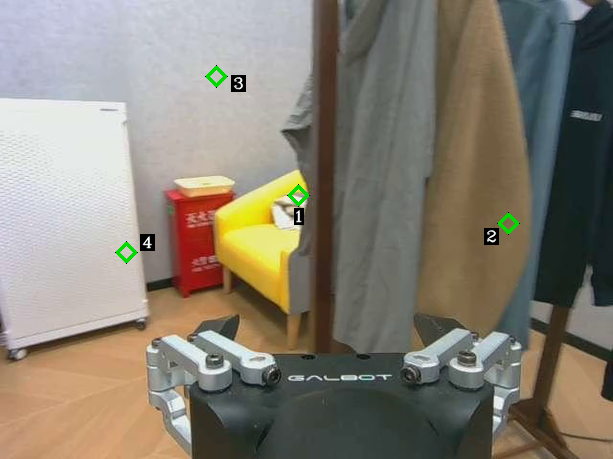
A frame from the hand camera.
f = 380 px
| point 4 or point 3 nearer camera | Point 4. |
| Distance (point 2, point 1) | 1.79 metres. |
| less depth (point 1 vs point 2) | Point 2. |
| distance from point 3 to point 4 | 1.12 metres. |
